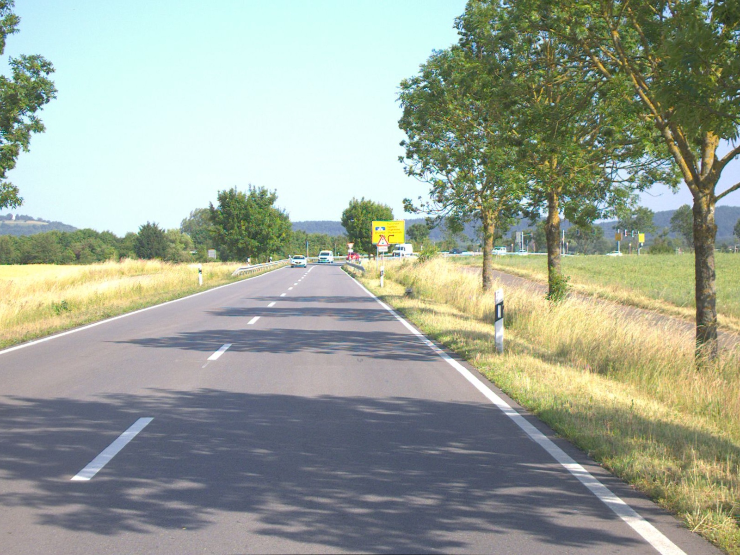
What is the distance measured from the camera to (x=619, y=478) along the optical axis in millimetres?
10872

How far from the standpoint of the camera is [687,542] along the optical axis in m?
8.55

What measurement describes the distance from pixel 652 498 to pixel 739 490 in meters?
0.73

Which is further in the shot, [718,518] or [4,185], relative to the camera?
[4,185]

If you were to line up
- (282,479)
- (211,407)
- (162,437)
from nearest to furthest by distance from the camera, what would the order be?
(282,479) → (162,437) → (211,407)

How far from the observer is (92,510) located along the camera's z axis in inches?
368

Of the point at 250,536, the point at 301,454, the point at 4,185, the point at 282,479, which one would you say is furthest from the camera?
the point at 4,185

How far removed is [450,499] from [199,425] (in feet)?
14.7

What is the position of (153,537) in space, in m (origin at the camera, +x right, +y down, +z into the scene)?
(-1.16, 1.39, 8.50)

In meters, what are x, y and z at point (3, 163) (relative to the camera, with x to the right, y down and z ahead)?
(-6.48, -2.00, 27.94)

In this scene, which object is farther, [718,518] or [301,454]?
[301,454]

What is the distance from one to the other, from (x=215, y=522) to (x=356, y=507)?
38.5 inches

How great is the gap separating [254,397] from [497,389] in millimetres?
2843

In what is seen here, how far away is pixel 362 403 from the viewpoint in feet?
52.5

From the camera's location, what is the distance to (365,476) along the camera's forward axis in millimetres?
10838

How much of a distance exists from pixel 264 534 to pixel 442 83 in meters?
26.7

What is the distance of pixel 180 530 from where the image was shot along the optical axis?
8.77 metres

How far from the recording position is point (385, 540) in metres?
8.51

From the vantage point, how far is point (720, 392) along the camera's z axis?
61.3 ft

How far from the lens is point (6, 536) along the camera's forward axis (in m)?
8.51

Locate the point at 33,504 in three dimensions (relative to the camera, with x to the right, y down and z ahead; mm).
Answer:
(-2020, 1359, 9505)

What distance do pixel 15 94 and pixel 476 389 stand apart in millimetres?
12507
